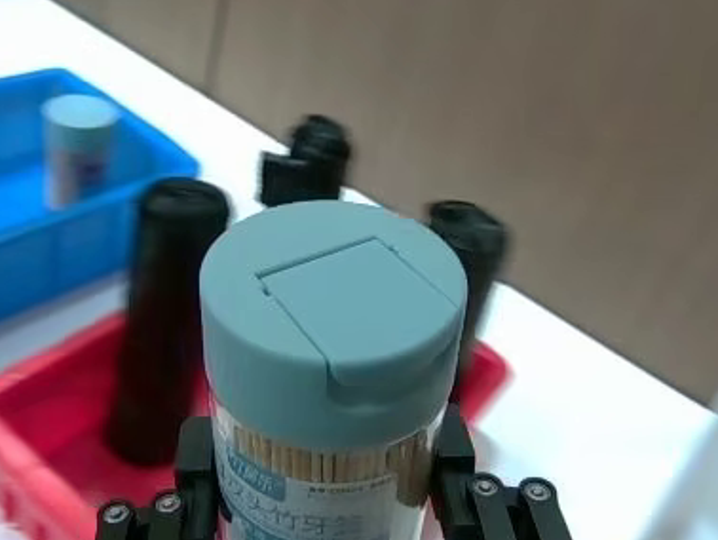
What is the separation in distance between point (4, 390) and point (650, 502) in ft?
1.250

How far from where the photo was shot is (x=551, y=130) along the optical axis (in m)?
0.559

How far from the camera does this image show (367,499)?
134 millimetres

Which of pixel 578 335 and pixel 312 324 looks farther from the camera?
pixel 578 335

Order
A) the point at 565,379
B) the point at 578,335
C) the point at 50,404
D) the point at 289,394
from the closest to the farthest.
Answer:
the point at 289,394
the point at 50,404
the point at 565,379
the point at 578,335

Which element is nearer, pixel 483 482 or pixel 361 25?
pixel 483 482

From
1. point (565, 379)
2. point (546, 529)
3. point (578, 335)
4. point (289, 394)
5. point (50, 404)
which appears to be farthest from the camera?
point (578, 335)

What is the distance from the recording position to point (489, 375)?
433 mm

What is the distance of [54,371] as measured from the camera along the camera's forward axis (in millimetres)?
355

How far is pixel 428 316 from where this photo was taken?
12.1 cm

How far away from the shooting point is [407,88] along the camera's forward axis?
2.020ft

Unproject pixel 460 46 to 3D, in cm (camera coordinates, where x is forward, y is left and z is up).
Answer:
(57.4, -7.9, 17.4)

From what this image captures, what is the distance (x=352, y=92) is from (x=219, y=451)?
542mm

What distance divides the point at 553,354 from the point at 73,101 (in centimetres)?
40.0

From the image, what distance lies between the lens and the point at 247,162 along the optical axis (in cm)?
67.7

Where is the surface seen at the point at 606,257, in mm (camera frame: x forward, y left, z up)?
(573, -184, 10)

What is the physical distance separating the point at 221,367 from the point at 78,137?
16.68 inches

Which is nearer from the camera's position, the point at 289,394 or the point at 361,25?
the point at 289,394

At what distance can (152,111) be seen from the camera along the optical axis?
708 millimetres

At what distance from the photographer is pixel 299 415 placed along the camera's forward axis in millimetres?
117

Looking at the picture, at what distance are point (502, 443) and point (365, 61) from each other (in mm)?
329

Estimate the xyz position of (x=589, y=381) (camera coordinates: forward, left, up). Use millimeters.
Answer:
(566, -167, -80)

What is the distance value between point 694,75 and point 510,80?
0.419ft
